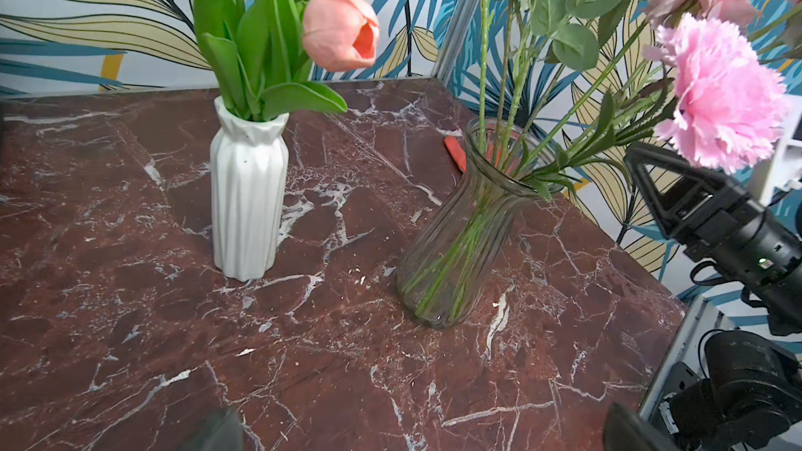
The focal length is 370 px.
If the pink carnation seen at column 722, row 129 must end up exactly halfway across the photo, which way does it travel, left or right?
Left
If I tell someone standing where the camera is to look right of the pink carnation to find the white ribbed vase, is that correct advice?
No
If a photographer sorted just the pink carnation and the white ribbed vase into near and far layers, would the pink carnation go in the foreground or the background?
The foreground
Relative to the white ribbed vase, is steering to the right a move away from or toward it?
Away from
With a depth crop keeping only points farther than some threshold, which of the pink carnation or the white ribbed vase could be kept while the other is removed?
The white ribbed vase
